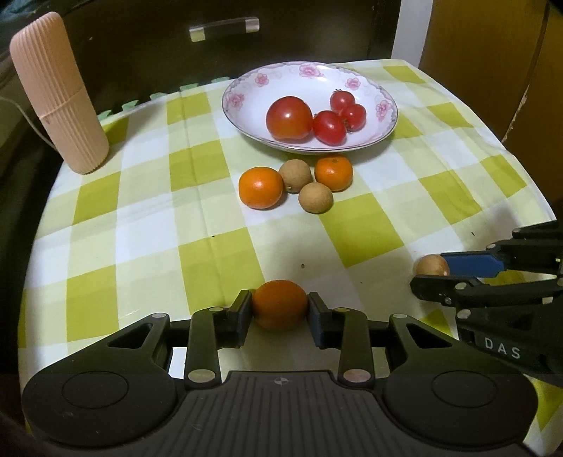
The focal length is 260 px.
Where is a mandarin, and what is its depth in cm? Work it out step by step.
Pixel: (260, 184)
Endpoints: (238, 187), (283, 187)
Size in the image = 283 - 238 = 45 px
True size ≈ 3.3 cm
Depth = focal length * true size / size in the image = 260 * 3.3 / 45 = 19.1 cm
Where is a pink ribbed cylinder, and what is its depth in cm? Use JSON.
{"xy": [73, 127], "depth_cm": 17.6}
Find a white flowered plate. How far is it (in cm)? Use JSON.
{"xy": [249, 97], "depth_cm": 26.0}
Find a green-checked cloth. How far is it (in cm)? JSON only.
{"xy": [153, 232], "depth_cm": 19.0}
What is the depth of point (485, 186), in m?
0.22
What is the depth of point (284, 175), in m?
0.20
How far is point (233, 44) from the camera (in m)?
0.28
